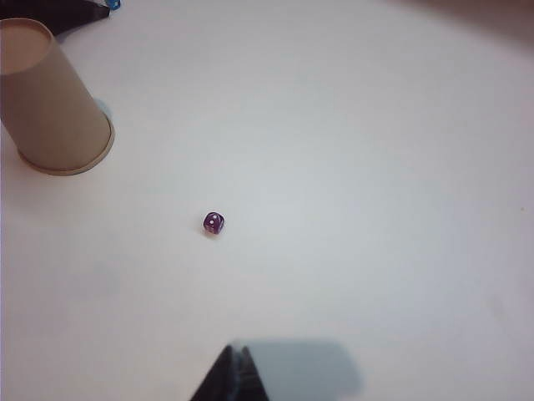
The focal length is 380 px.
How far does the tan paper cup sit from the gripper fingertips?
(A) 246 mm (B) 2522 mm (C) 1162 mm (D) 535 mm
A
